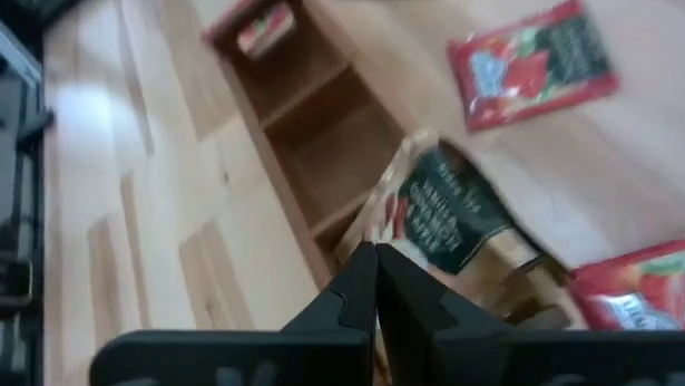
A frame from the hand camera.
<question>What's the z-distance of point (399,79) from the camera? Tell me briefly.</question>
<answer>The camera depth at point (399,79) is 244 millimeters.</answer>
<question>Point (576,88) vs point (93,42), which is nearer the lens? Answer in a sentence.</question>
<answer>Of point (576,88) and point (93,42), the lower depth value goes to point (576,88).</answer>
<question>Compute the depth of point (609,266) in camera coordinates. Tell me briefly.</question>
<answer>Point (609,266) is at a depth of 157 millimeters.</answer>
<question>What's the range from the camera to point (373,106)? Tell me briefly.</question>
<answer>Point (373,106) is at a depth of 238 millimeters.</answer>
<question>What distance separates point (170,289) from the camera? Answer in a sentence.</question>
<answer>Relative to the camera, point (170,289) sits at a depth of 252 millimeters.</answer>
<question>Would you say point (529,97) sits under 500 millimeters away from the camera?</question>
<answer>Yes.</answer>
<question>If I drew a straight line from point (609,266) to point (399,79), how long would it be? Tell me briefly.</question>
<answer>distance from point (609,266) to point (399,79) is roughly 159 millimeters</answer>
